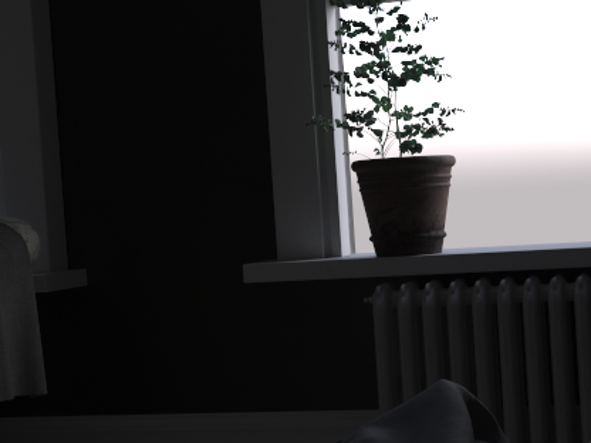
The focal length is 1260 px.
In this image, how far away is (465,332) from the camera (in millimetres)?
4314

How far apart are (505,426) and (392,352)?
0.49 m

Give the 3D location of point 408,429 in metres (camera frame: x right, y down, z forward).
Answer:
(0.16, 0.30, 1.82)

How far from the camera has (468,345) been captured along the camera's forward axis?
170 inches

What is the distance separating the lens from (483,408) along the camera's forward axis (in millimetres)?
2069

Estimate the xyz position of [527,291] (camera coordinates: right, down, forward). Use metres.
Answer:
(0.77, 0.23, 4.14)

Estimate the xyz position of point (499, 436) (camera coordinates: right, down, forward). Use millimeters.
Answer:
(338, 358, 2063)

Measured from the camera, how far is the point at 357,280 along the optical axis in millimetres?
4735

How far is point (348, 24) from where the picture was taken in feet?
14.3

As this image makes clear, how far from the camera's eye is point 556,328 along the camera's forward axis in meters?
4.09

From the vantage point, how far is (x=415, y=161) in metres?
4.30

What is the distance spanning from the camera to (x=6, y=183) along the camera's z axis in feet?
16.6

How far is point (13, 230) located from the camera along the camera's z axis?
161 inches
